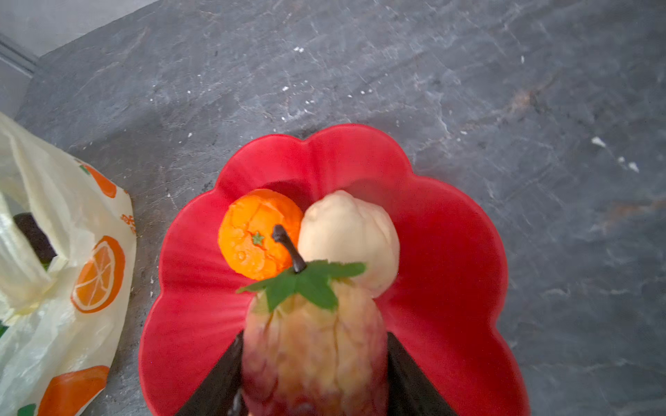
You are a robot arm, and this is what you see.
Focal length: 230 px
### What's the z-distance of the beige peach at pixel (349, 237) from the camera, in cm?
approx. 14.3 cm

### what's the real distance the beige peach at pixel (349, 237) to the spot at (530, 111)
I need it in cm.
approx. 18.5 cm

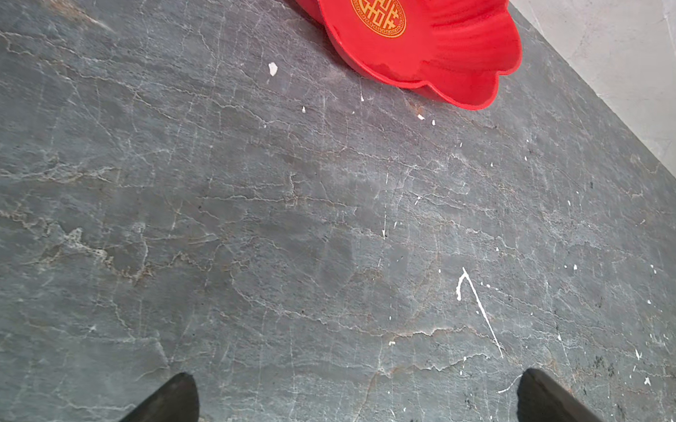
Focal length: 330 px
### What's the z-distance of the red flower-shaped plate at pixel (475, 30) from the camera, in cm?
approx. 31.4 cm

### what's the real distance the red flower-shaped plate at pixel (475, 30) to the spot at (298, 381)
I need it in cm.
approx. 32.7 cm

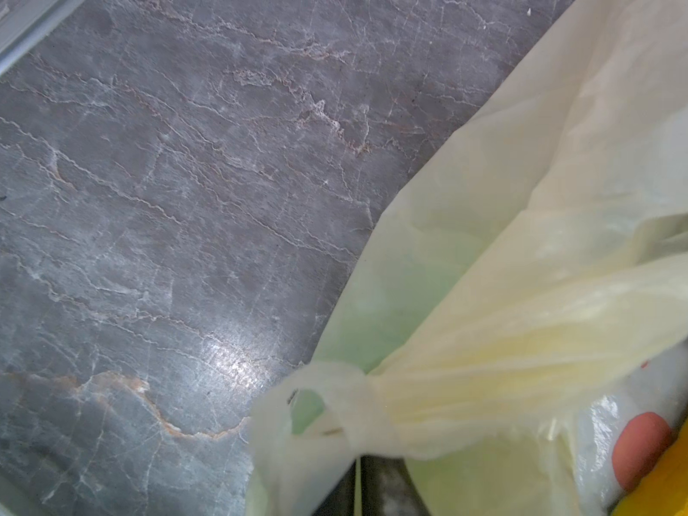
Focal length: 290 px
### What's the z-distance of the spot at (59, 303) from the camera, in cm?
approx. 15.2 cm

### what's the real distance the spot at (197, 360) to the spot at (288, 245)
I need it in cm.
approx. 7.3 cm

